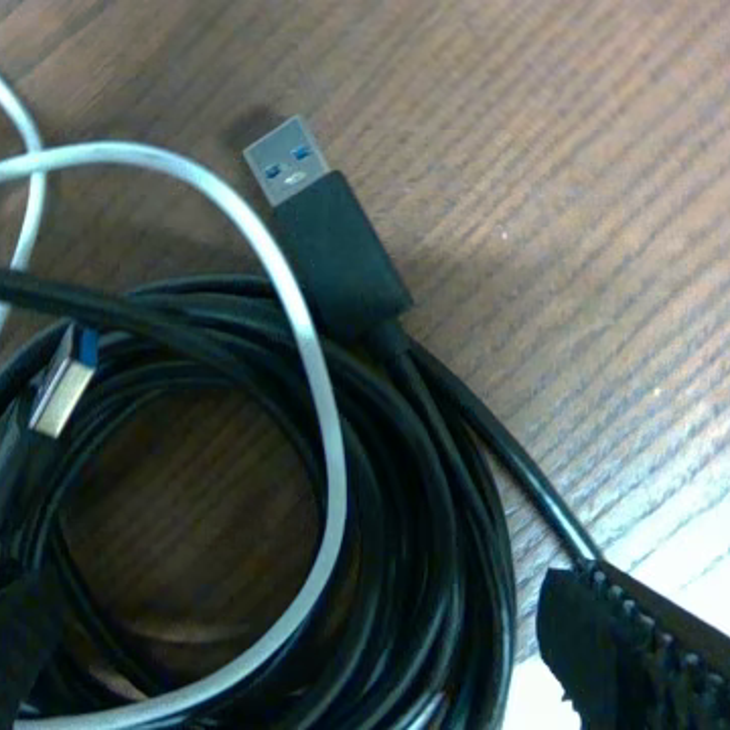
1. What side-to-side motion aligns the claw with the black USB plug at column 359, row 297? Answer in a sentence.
I need to move sideways to line up with the black USB plug at column 359, row 297, and the move is 0.011 meters right.
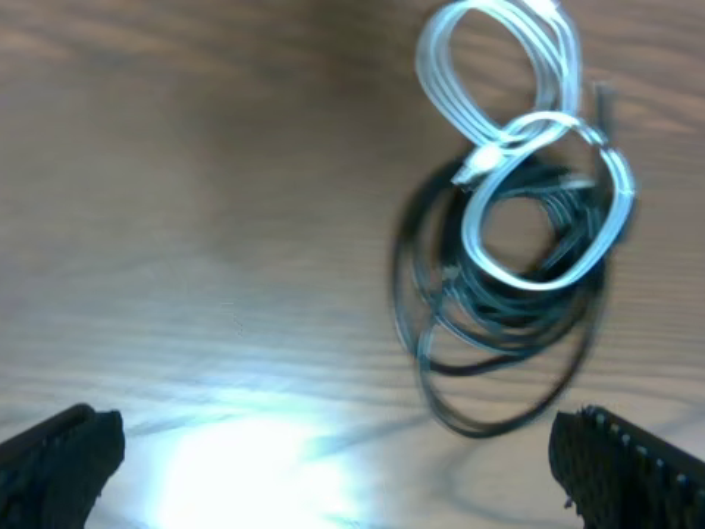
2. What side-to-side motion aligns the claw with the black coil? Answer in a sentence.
I need to move sideways to line up with the black coil, and the move is 0.107 meters right.
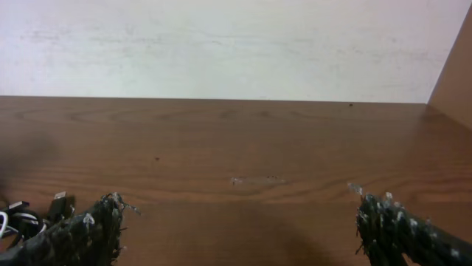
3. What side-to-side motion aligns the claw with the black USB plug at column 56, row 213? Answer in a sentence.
I need to move sideways to line up with the black USB plug at column 56, row 213, and the move is 0.209 meters left.
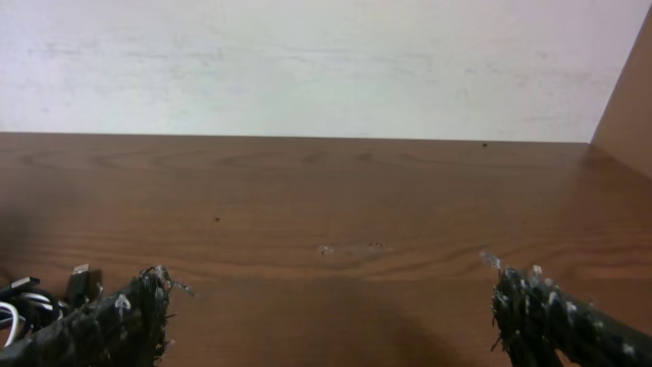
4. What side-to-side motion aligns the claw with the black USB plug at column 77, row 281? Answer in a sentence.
I need to move sideways to line up with the black USB plug at column 77, row 281, and the move is 0.217 meters left.
